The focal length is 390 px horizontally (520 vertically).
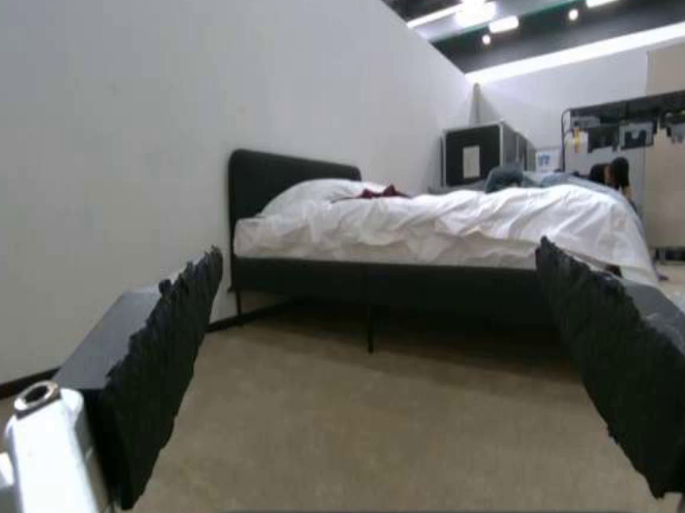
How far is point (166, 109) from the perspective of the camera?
212.3 centimetres

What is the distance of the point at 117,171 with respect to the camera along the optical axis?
6.293 ft

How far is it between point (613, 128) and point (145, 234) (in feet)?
16.594

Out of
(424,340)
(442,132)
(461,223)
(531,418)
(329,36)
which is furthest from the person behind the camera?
(442,132)

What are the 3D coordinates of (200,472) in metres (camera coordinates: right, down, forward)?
(-0.386, 0.442, 1.054)

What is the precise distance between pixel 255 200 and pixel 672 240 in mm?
4597

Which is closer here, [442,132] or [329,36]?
[329,36]

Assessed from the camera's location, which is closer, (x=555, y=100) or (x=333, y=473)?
(x=333, y=473)

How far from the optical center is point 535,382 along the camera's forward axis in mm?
1489

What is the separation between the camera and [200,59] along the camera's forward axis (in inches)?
90.31

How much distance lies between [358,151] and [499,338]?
212.0cm

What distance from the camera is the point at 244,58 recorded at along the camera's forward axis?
8.406ft

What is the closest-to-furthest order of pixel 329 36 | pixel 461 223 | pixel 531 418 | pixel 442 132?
pixel 531 418
pixel 461 223
pixel 329 36
pixel 442 132

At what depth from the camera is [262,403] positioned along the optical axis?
4.673 feet

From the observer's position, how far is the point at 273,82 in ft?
9.109

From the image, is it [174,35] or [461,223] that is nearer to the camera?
[461,223]

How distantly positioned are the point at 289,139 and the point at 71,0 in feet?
4.688

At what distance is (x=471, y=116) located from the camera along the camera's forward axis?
665.8 cm

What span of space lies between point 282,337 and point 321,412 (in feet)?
2.994

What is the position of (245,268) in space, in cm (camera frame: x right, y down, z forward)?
(-59.1, 5.5, 238.2)

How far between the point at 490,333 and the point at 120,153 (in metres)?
2.024

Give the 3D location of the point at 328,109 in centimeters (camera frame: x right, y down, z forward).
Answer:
(-12.2, -93.5, 330.9)

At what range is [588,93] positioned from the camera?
5.611 m
